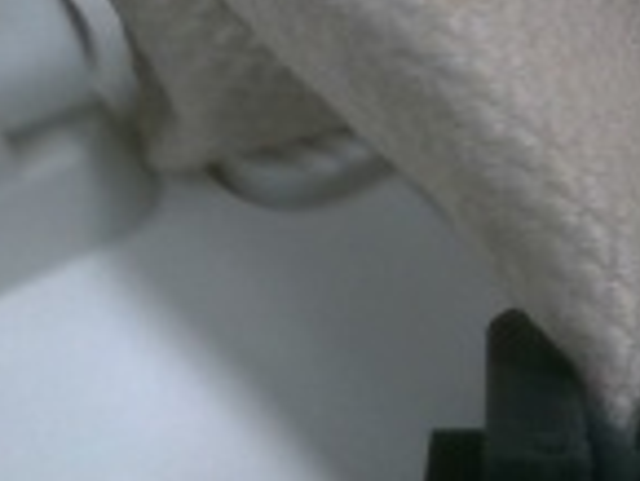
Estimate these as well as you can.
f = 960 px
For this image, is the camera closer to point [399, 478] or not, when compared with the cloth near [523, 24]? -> No.
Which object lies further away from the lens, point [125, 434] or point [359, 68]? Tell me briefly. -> Probably point [125, 434].
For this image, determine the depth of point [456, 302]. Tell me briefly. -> About 11.9 cm.
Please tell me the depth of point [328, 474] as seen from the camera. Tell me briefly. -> Estimated at 10.8 cm.
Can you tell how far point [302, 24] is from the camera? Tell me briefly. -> Depth: 8.0 cm.
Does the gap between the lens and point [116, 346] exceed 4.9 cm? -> Yes.
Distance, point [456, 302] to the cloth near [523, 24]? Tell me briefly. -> Roughly 4.6 cm in a straight line.
